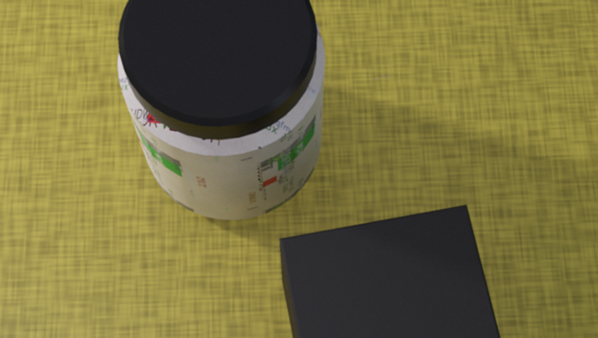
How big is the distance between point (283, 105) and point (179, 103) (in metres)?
0.033

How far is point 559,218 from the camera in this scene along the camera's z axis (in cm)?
43.9

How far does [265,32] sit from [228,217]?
93 millimetres

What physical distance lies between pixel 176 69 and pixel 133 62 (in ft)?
0.045

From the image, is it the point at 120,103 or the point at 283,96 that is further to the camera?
the point at 120,103

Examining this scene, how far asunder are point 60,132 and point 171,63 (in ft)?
0.360

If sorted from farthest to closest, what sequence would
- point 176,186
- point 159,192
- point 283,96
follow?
point 159,192
point 176,186
point 283,96

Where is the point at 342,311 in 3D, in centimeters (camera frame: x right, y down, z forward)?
(1.4, 4.6, 36.8)

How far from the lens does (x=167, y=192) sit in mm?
433

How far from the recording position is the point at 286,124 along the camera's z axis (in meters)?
0.370

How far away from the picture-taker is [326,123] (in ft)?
1.485

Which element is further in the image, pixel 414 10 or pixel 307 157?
pixel 414 10

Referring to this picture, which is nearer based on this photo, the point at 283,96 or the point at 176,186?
the point at 283,96

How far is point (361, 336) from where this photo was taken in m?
0.365

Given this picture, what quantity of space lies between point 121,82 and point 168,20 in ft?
0.095

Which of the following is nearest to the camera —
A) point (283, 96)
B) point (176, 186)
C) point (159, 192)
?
point (283, 96)

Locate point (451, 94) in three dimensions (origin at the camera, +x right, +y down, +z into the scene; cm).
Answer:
(6.1, -3.0, 45.7)

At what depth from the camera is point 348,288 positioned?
37.1 centimetres

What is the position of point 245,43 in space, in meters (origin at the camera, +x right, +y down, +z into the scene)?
(-0.017, -0.040, 0.360)

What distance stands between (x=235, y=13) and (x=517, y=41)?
149 mm

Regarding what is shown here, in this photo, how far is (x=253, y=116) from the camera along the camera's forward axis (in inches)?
13.90

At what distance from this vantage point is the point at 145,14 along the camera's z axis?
364mm

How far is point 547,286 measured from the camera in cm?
42.9
